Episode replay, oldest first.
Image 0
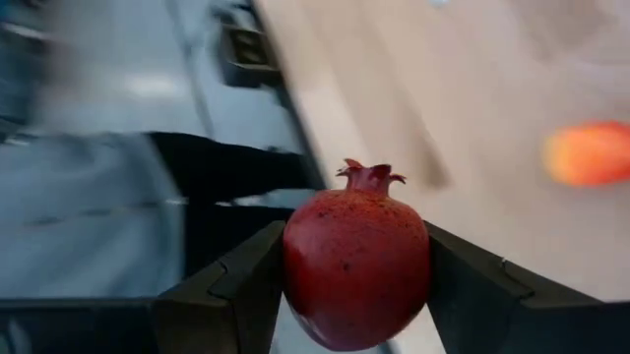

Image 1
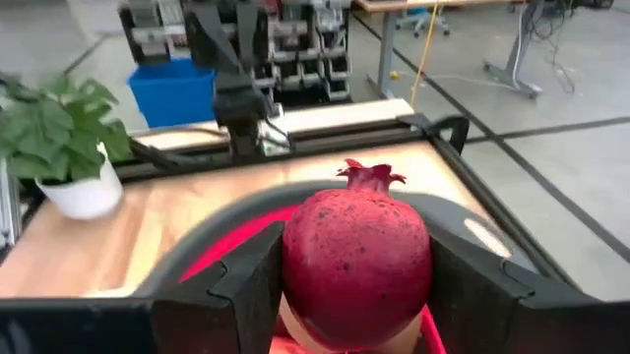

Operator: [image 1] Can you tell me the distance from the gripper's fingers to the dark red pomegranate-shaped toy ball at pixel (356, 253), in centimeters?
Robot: 3.0 centimetres
